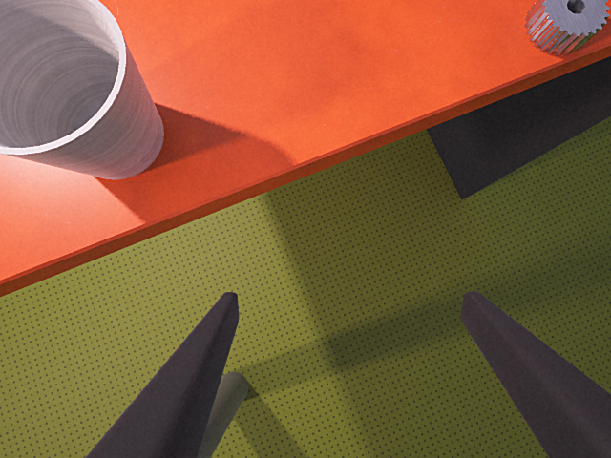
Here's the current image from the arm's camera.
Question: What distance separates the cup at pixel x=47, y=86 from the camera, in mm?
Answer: 220 millimeters.

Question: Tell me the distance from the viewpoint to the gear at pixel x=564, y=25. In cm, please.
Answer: 23.9 centimeters.

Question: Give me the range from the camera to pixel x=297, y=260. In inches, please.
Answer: 44.2 inches.

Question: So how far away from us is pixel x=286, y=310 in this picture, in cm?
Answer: 109.7 centimeters.

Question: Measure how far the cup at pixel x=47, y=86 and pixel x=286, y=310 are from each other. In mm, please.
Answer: 944 millimeters.

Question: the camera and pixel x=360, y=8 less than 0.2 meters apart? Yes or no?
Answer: No.

